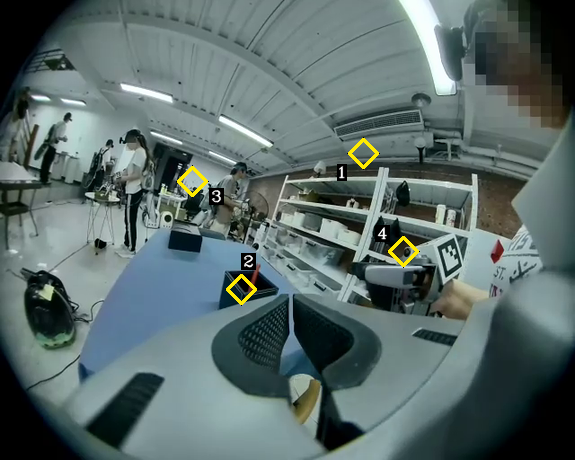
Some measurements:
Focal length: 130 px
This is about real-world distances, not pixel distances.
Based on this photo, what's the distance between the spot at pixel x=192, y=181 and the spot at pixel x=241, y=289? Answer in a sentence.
Measured point to point, the spot at pixel x=192, y=181 and the spot at pixel x=241, y=289 are 608 centimeters apart.
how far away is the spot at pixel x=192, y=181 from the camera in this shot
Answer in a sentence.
The photo places the spot at pixel x=192, y=181 at a depth of 459 centimeters.
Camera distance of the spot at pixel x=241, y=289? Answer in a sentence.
The spot at pixel x=241, y=289 has a depth from the camera of 23 centimeters.
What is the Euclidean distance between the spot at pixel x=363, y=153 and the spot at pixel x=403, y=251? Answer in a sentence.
The real-world distance between the spot at pixel x=363, y=153 and the spot at pixel x=403, y=251 is approximately 167 centimeters.
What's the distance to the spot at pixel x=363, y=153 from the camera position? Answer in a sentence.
From where the picture was taken, the spot at pixel x=363, y=153 is about 195 centimeters away.
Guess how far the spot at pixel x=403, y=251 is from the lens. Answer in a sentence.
In camera coordinates, the spot at pixel x=403, y=251 has a depth of 145 centimeters.
